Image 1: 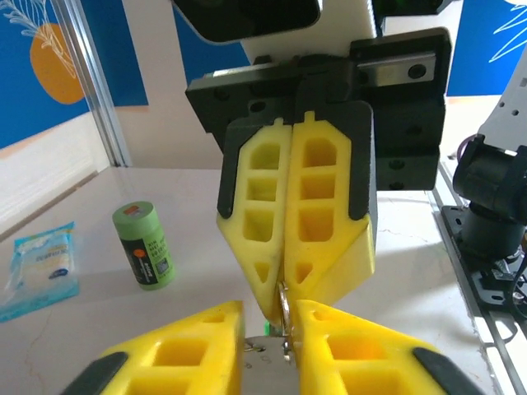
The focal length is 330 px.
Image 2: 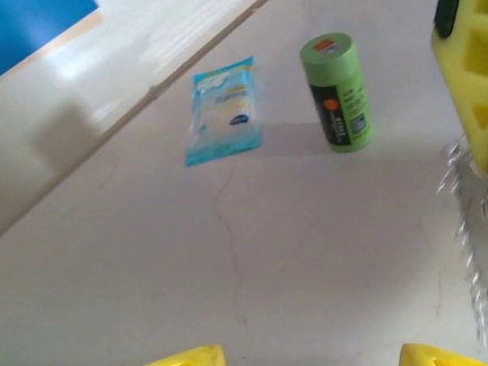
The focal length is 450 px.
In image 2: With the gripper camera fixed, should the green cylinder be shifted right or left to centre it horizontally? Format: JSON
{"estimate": "left"}
